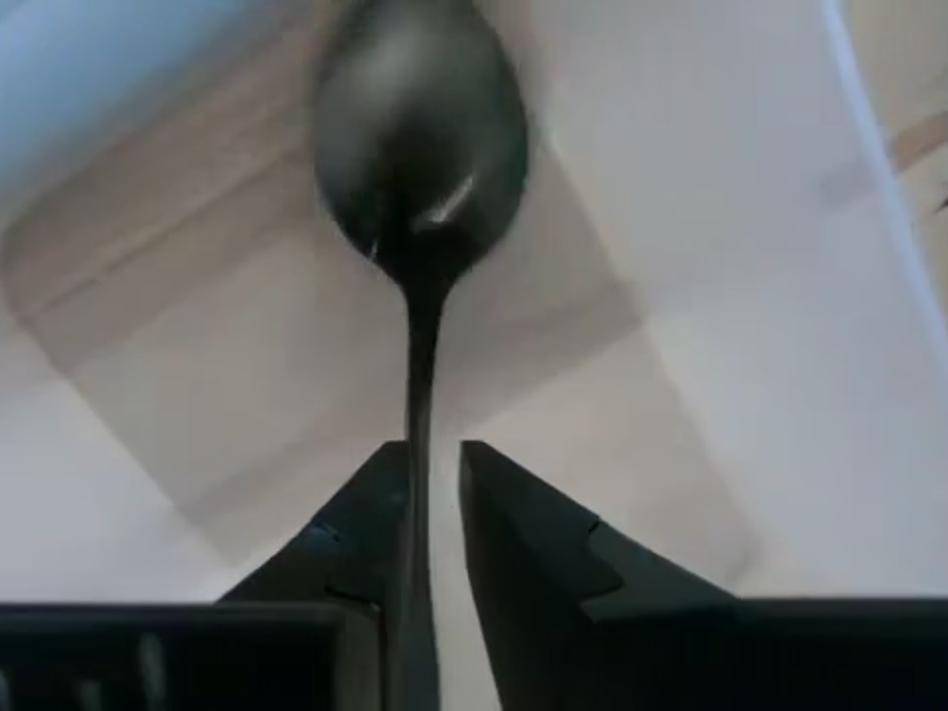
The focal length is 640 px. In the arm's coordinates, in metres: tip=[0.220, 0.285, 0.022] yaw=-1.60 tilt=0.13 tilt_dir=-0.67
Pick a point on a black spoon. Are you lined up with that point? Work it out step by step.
Black spoon: at (417, 139)
Going straight down, the gripper lands at: (417, 416)
Error right in the picture ~ -0.003 m
Error up in the picture ~ 0.056 m
Picture right, in the arm's axes = (cos(yaw), sin(yaw)) = (cos(-1.60), sin(-1.60)) = (-0.029, -1.000)
Picture up, in the arm's axes = (-sin(yaw), cos(yaw)) = (1.000, -0.029)
Move = error right * picture right + error up * picture up = -0.003 * (-0.029, -1.000) + 0.056 * (1.000, -0.029) = (0.056, 0.001) m
Goal = tip + move = (0.220, 0.285) + (0.056, 0.001) = (0.276, 0.286) m
Distance to move = sqrt(0.056**2 + 0.001**2) = 0.056 m
Lined up (within 0.02 m)? 0.056 >= 0.02, so no
